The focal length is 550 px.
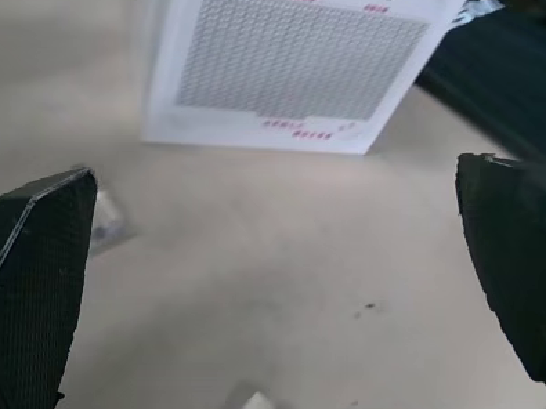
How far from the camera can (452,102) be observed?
460 mm

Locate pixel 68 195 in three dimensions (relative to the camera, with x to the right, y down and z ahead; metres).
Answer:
(-0.033, -0.001, 0.087)

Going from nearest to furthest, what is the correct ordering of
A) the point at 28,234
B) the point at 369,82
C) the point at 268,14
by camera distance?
the point at 28,234
the point at 268,14
the point at 369,82

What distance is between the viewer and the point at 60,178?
0.09 meters

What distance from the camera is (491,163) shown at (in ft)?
0.30

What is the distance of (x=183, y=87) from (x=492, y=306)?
258mm

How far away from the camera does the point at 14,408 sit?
67mm

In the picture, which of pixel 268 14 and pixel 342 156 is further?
pixel 342 156

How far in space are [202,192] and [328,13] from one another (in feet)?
0.42

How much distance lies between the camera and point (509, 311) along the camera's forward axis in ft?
0.29

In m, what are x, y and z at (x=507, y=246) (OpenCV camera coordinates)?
(0.036, 0.006, 0.088)

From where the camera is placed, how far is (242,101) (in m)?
0.33

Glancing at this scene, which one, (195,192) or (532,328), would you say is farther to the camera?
(195,192)

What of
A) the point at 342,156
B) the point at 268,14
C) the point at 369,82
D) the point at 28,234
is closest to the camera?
the point at 28,234

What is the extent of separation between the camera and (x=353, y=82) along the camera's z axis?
33.6 cm

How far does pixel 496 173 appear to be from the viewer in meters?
0.09

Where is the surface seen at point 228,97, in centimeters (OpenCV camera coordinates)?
(-2.7, -6.6, 33.0)

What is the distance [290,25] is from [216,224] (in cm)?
12.0

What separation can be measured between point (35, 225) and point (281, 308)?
0.761ft

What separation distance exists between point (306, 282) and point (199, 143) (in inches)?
4.46

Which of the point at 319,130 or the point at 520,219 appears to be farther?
the point at 319,130

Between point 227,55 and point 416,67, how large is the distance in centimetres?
11.7

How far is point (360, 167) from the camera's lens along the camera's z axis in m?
0.40
